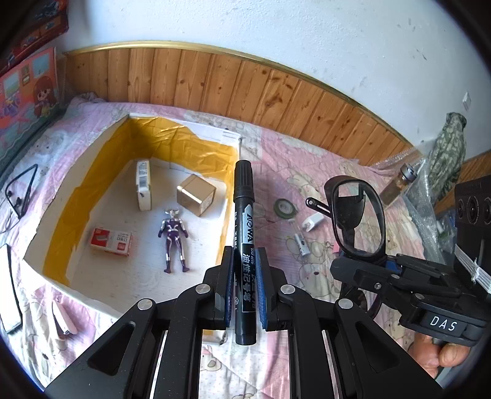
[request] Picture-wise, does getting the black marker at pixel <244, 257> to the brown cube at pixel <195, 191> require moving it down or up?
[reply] up
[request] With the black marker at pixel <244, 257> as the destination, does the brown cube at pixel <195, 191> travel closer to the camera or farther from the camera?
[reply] closer
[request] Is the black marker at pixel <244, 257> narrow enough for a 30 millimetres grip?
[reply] yes
